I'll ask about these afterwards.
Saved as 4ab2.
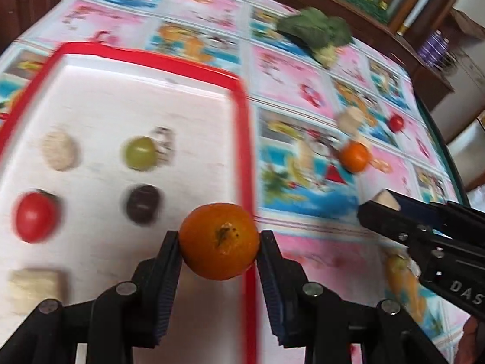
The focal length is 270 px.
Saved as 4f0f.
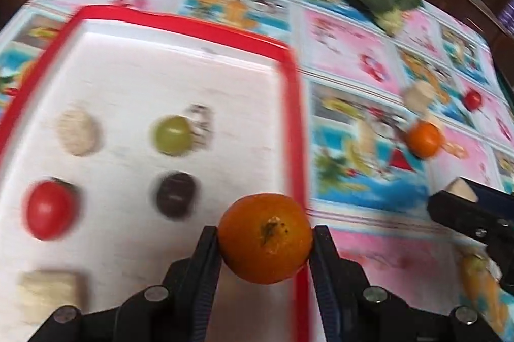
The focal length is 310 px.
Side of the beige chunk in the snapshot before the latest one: left.
